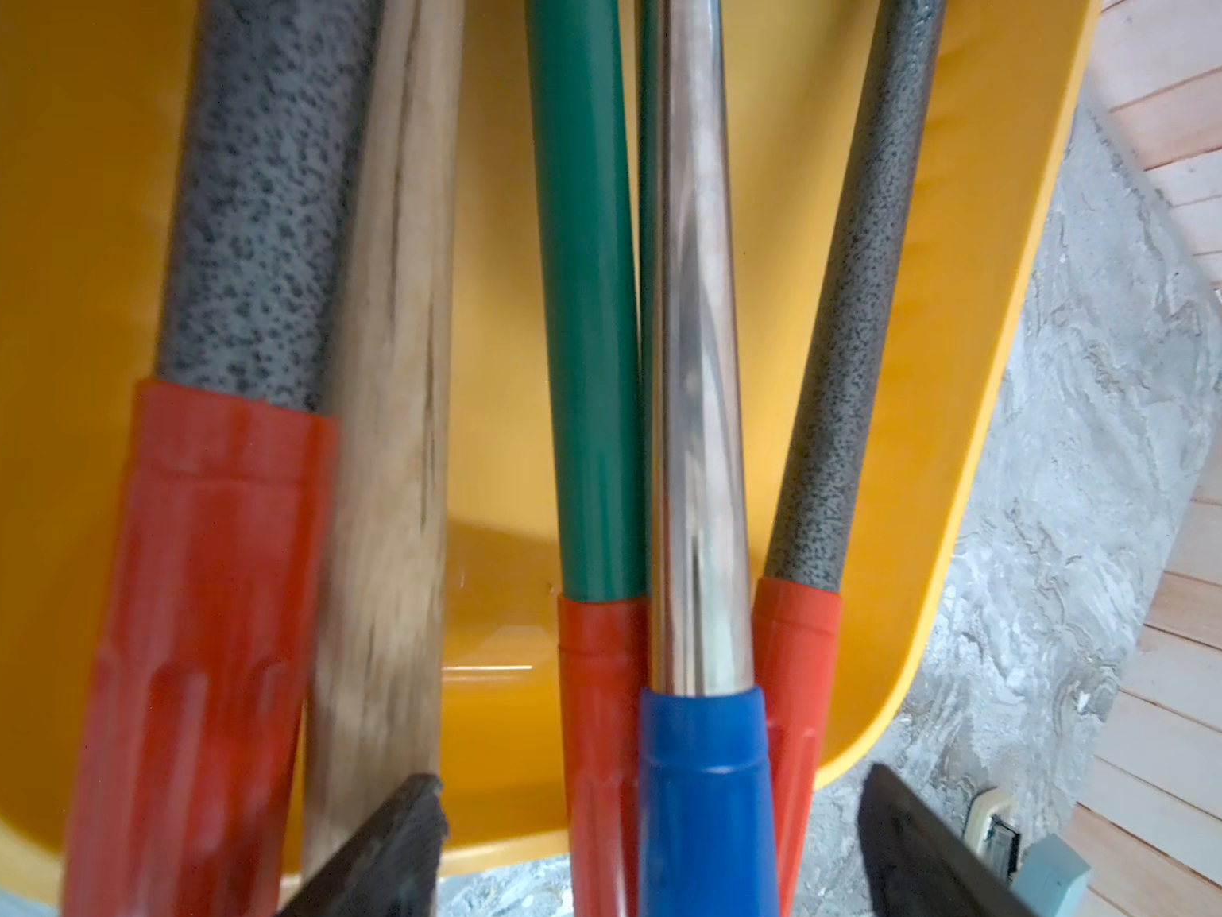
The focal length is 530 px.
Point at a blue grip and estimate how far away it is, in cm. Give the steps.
Pixel: (707, 802)
Edge pixels: (640, 824), (772, 820)
Size in the image = √((772 - 640)² + (824 - 820)²) = 132 px
Actual size ≈ 2.5 cm
Distance from the camera = focal length × actual size / size in the image = 530 × 2.5 / 132 = 10.0 cm
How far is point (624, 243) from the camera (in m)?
0.115
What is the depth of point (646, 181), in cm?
11.3
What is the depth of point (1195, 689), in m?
0.505
